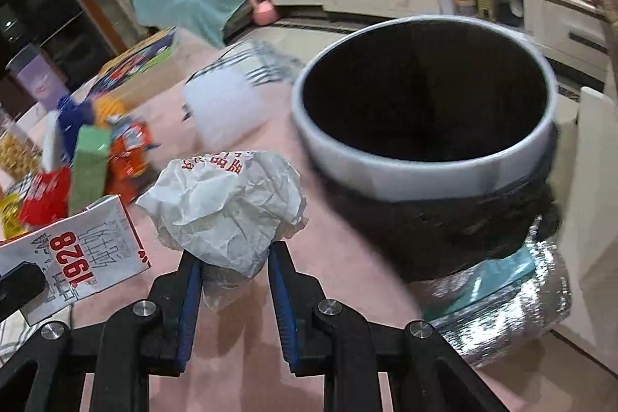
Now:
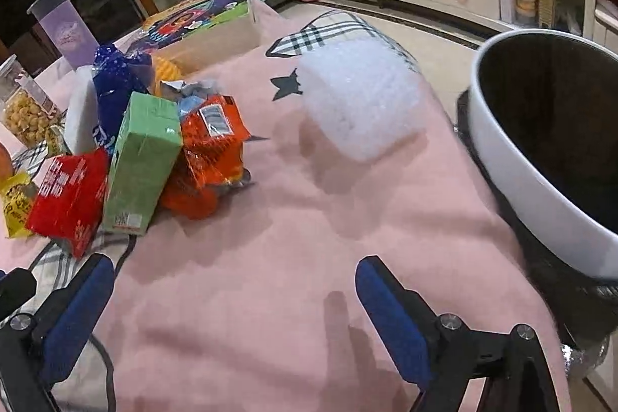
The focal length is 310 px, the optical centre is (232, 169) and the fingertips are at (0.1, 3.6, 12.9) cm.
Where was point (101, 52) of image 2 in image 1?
[60, 101]
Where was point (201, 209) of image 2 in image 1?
[127, 196]
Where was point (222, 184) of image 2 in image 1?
[133, 177]
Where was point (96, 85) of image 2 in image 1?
[60, 124]
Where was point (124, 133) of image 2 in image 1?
[76, 153]
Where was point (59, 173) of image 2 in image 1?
[39, 183]
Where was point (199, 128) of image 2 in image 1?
[123, 144]
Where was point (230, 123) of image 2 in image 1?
[141, 139]
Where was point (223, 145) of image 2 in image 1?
[132, 153]
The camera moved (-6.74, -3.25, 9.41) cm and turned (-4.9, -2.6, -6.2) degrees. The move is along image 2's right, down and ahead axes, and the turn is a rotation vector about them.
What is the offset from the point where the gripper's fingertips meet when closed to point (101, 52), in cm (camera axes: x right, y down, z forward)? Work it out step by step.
Match in image 1: (60, 101)
Lens distortion: too large to triangulate
Depth by eye ≈ 19.2 cm
Right of the camera ≈ -9.3 cm
Down from the camera ≈ -8.2 cm
Offset = (right, down, depth) − fingertips = (-9.3, -8.2, 19.2) − (0.1, 3.6, 12.9) = (-9.4, -11.8, 6.3) cm
Would closing now pinch that exact spot? no
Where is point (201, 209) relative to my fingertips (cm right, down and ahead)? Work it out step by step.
Match in image 1: (127, 196)
Lens distortion: too large to triangulate
Depth by eye ≈ 18.7 cm
Right of the camera = (x − centre x) × depth / focal length = (201 − 232) × 18.7 / 310 = -1.9 cm
Down from the camera = (y − centre y) × depth / focal length = (209 − 169) × 18.7 / 310 = 2.4 cm
Offset = (right, down, depth) − fingertips = (-1.9, 2.4, 18.7) − (0.1, 3.6, 12.9) = (-2.0, -1.2, 5.8) cm
Would closing now pinch that exact spot? no
